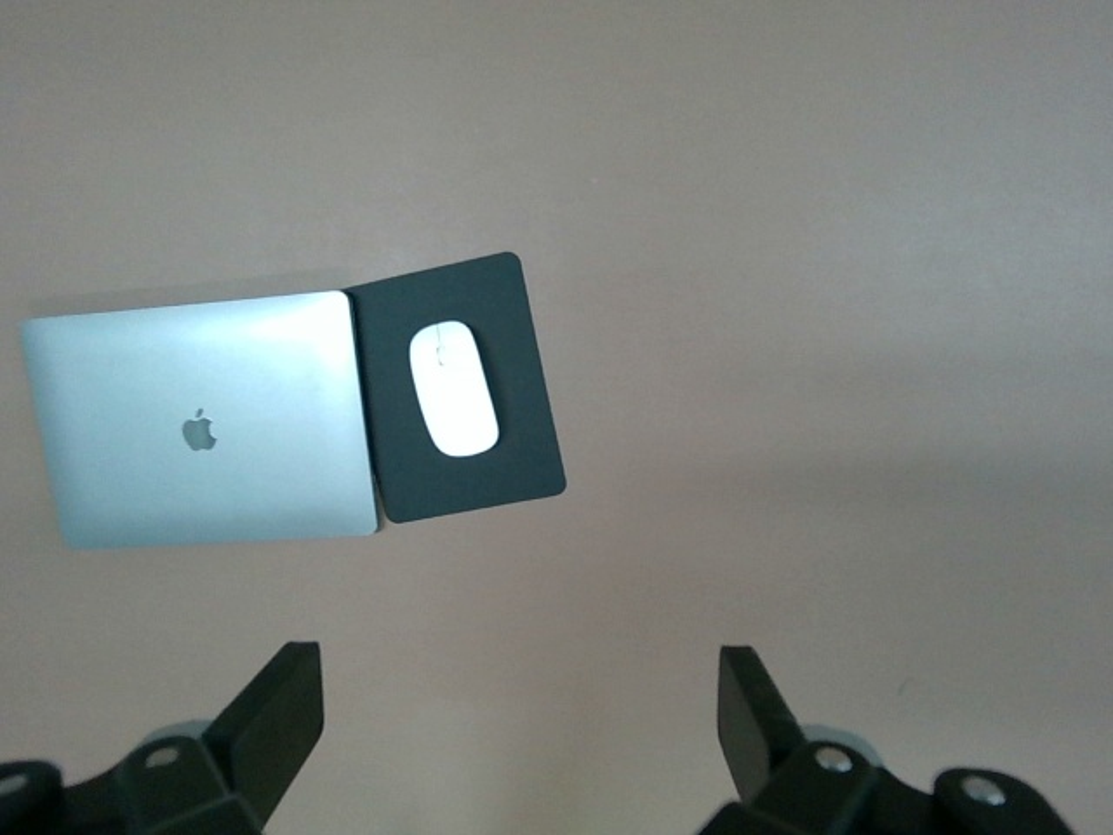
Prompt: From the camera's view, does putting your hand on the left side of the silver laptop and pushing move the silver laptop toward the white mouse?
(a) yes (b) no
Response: (a)

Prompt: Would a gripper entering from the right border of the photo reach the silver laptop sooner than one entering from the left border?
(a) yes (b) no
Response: (b)

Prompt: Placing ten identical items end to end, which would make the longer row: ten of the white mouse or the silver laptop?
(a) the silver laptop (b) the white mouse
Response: (a)

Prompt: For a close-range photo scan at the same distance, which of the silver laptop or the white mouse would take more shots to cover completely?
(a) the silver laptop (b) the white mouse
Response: (a)

